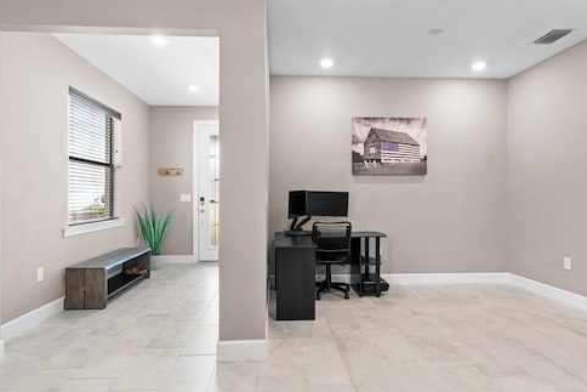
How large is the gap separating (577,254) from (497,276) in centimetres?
115

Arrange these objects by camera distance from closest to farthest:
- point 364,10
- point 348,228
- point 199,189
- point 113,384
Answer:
point 113,384, point 364,10, point 348,228, point 199,189

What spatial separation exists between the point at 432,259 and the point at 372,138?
177 centimetres

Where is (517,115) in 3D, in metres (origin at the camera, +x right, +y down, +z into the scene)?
(2.88, -1.02, 4.78)

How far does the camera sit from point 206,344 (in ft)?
9.29

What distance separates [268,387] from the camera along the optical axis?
2149 mm

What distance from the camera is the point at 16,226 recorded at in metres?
3.05

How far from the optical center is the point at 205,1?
262cm

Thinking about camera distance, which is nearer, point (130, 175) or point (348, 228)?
point (348, 228)

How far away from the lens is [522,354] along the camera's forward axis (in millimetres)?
2617

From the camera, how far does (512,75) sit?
4.86 meters

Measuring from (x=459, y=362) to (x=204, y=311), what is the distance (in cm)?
235

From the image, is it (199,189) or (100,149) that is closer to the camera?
(100,149)

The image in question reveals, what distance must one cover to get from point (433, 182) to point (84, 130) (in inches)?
172

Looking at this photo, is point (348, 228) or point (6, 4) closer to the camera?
point (6, 4)

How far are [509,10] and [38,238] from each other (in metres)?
4.60

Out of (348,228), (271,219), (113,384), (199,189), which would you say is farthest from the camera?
(199,189)

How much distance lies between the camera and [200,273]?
5497 mm

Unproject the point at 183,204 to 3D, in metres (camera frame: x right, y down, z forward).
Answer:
(-1.90, 0.15, 6.34)

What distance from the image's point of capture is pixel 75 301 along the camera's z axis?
12.1 ft

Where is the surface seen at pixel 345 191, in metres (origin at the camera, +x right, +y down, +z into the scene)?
(0.67, -0.06, 4.81)

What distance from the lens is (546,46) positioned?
3.95 meters

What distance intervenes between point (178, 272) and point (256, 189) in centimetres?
353
